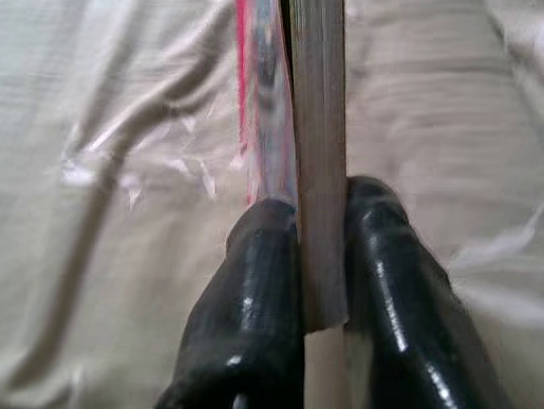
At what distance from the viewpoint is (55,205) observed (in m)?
0.32

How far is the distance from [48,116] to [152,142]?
105 mm

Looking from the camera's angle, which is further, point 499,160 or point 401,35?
point 401,35

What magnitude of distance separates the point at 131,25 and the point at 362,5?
230 mm

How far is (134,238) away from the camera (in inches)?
11.80

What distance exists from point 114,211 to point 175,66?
152 millimetres

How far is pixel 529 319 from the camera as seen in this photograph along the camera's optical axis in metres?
0.23

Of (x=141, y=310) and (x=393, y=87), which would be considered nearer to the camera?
(x=141, y=310)

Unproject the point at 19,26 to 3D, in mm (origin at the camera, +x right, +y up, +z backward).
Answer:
(-262, 184, -445)

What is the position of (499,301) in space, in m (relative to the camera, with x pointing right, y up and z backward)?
(0.130, -0.056, -0.237)

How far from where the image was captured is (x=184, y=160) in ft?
1.09

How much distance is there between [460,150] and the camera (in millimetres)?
295

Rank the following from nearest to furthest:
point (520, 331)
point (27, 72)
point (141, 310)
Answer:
1. point (520, 331)
2. point (141, 310)
3. point (27, 72)

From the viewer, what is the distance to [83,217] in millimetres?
311

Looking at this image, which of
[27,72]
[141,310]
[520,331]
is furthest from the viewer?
[27,72]

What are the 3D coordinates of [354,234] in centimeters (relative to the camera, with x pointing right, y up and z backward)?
(1.5, -0.5, -7.6)

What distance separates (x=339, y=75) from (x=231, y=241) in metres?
0.04

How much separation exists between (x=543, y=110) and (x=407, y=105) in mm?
95

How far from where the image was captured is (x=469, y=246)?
0.26 metres

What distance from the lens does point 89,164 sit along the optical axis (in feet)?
1.10

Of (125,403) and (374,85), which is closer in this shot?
(125,403)

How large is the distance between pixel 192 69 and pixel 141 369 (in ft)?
0.83

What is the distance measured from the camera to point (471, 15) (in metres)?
0.36
